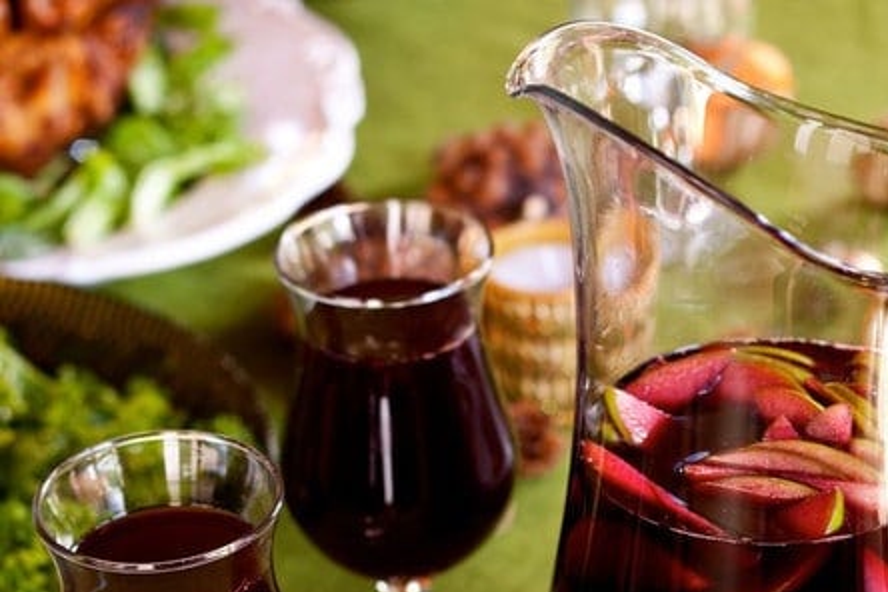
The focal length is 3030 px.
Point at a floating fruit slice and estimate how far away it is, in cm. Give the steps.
Pixel: (787, 463)
Endpoints: (685, 465), (877, 469)
Size in the image = √((877 − 685)² + (469 − 465)²) = 192 px
True size ≈ 5.0 cm
Distance from the camera = focal length × true size / size in the image = 3030 × 5.0 / 192 = 78.9 cm
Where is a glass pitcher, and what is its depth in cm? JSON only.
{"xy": [797, 519], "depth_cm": 78.7}
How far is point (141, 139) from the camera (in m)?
1.289
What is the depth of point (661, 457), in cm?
80.5
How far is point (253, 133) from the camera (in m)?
1.282
